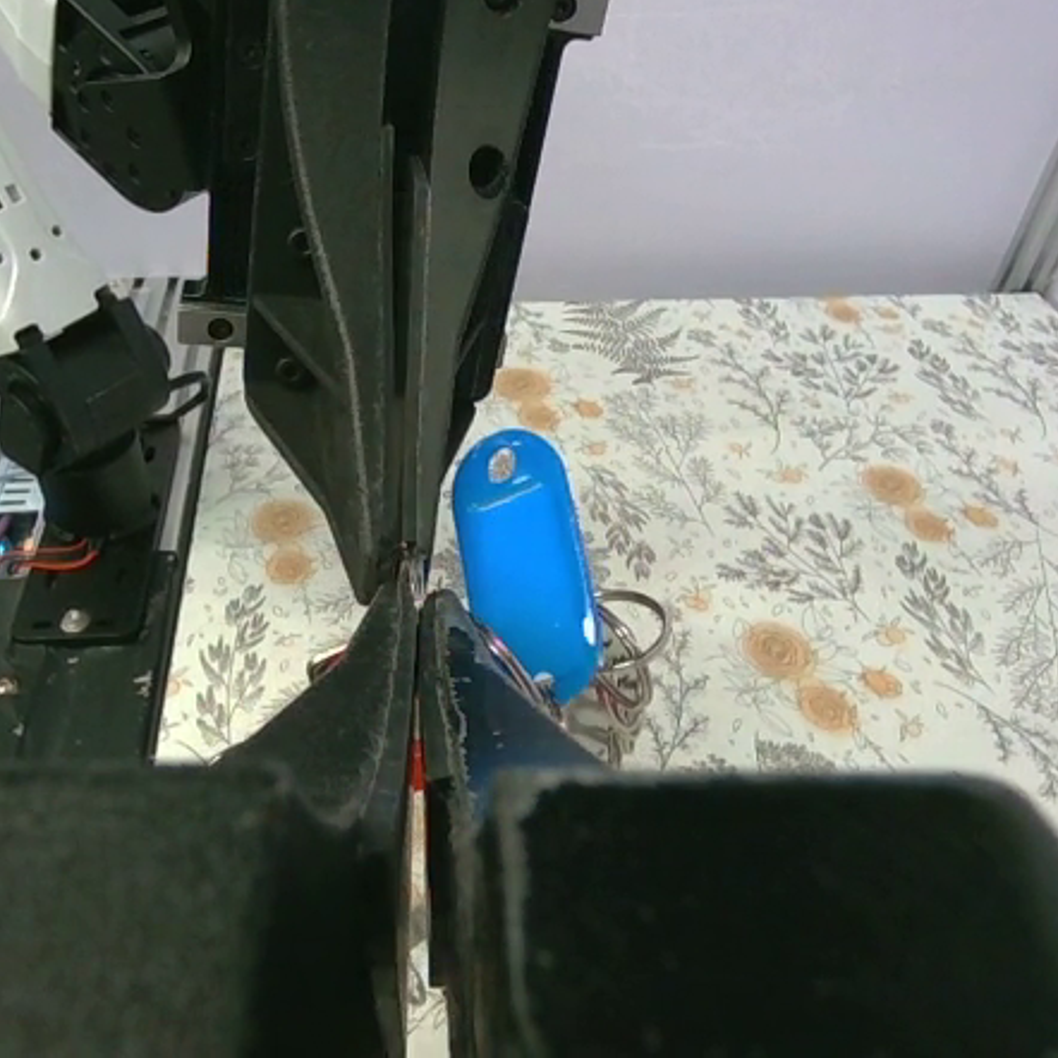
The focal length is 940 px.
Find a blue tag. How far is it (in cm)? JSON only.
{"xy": [515, 513], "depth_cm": 15.1}
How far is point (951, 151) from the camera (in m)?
0.78
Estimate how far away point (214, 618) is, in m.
0.53
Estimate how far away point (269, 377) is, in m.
0.21
